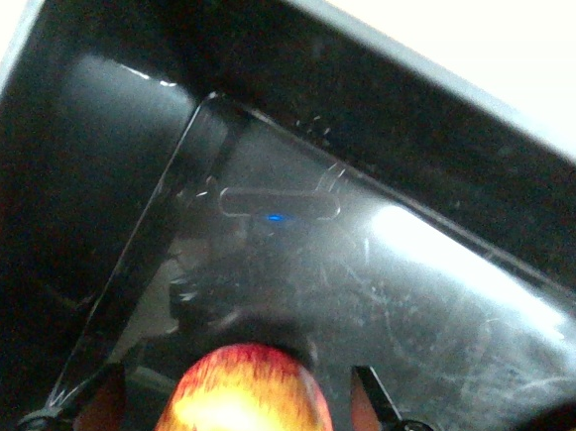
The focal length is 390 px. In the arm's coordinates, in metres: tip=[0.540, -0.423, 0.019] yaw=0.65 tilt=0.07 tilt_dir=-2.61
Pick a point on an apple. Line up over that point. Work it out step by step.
Apple: pixel (240, 417)
Going straight down, the gripper lands at: (242, 370)
Offset right in the image ~ 0.007 m
Offset up in the image ~ 0.013 m, after correcting for the viewing angle (in raw pixels, the point is below the landing spot)
Image right, in the arm's axes = (cos(yaw), sin(yaw)) = (cos(0.65), sin(0.65)) = (0.796, 0.605)
Image up, in the arm's axes = (-sin(yaw), cos(yaw)) = (-0.605, 0.796)
Move = offset right * image right + offset up * image up = 0.007 * (0.796, 0.605) + 0.013 * (-0.605, 0.796) = (-0.002, 0.015) m
Goal = tip + move = (0.540, -0.423) + (-0.002, 0.015) = (0.538, -0.408) m
Length of the move = sqrt((-0.002)**2 + 0.015**2) = 0.015 m
Lined up before the move (within 0.02 m)? 0.015 < 0.02, so yes
